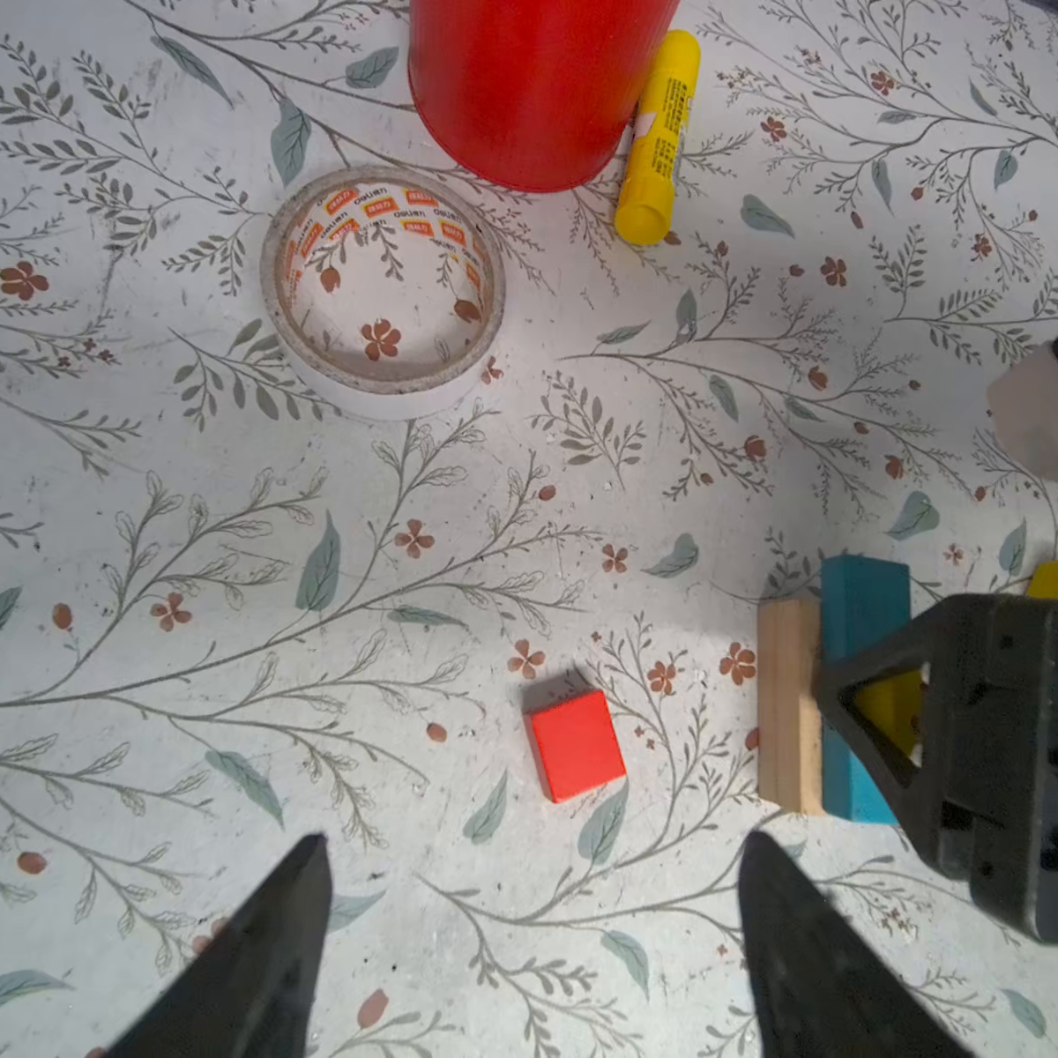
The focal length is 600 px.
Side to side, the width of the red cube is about 3.1 cm.
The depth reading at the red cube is 21.9 cm.
